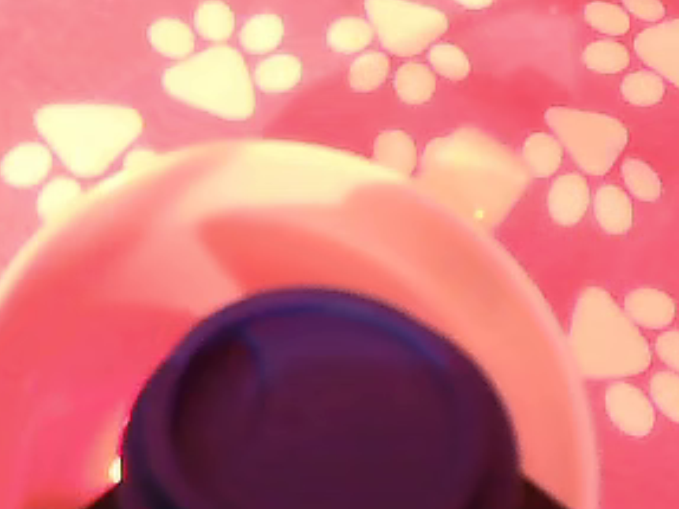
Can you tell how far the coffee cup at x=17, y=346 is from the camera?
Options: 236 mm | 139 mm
139 mm
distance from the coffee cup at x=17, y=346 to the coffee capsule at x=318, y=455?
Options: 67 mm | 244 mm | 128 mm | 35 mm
67 mm
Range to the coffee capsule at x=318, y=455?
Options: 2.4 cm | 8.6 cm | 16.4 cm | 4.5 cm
8.6 cm
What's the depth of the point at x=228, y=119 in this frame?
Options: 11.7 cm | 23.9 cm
23.9 cm
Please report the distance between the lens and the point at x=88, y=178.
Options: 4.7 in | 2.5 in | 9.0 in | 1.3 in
9.0 in
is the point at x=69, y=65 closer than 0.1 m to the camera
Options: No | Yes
No
